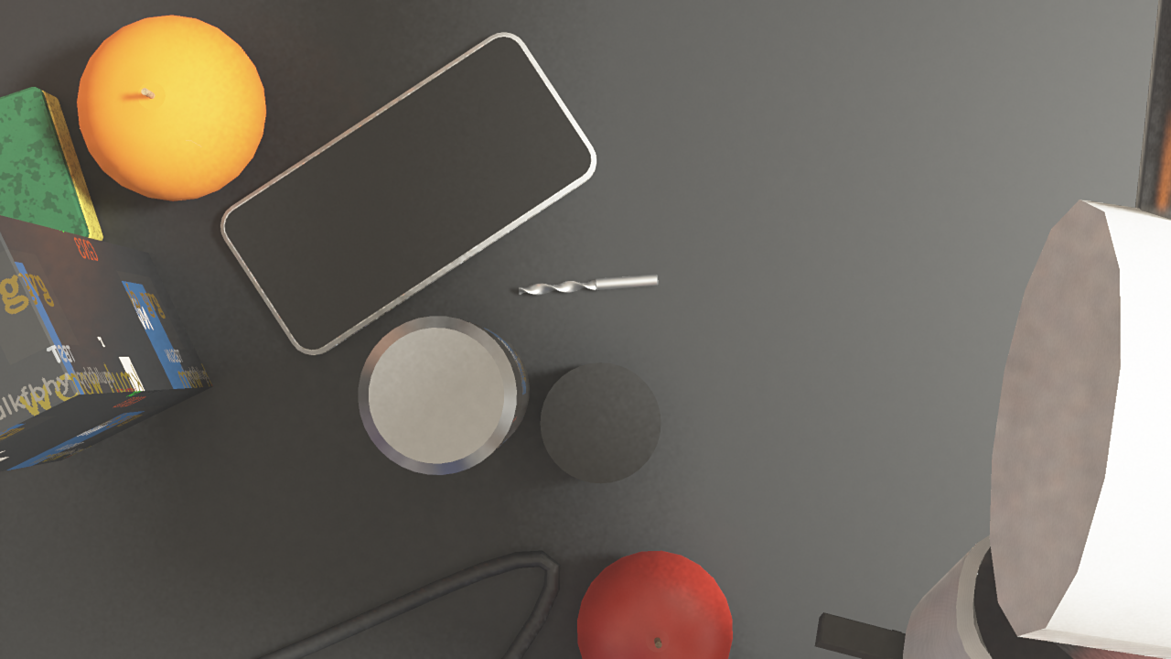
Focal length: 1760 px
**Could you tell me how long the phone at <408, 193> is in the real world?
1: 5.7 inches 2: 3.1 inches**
1

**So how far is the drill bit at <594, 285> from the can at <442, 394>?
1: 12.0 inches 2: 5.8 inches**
2

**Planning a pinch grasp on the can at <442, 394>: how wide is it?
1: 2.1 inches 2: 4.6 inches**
1

